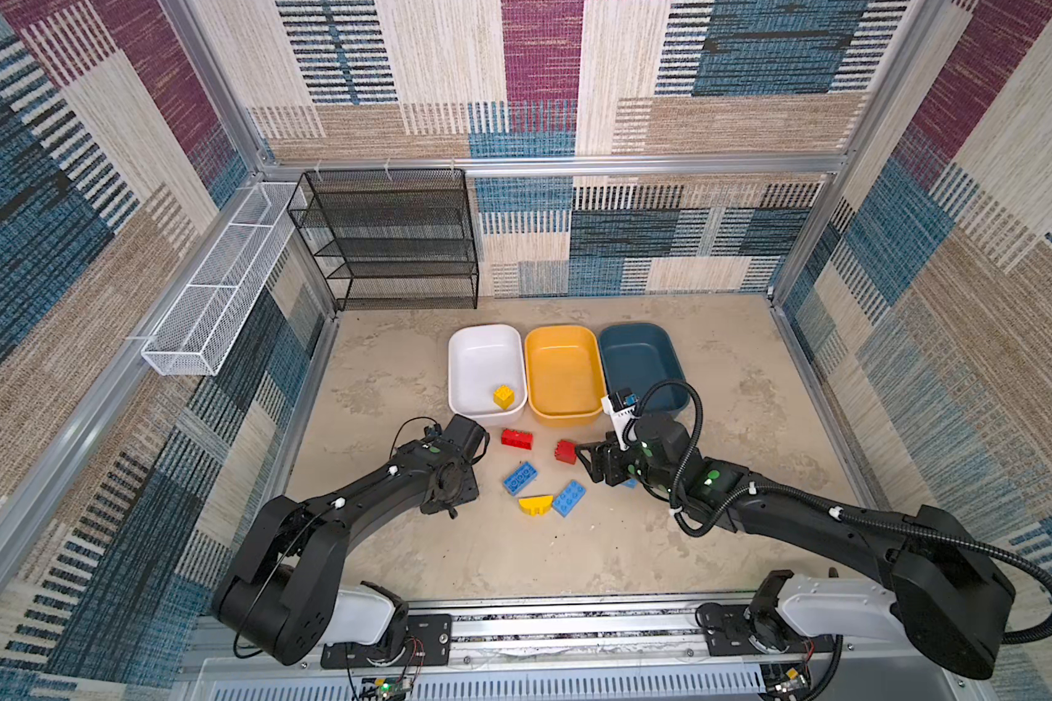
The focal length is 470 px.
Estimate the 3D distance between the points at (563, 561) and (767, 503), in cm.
40.7
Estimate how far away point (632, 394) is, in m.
0.73
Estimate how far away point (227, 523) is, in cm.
85.1
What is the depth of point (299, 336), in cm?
112.4
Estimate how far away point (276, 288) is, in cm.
102.5
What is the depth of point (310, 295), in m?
1.18
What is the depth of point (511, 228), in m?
1.11
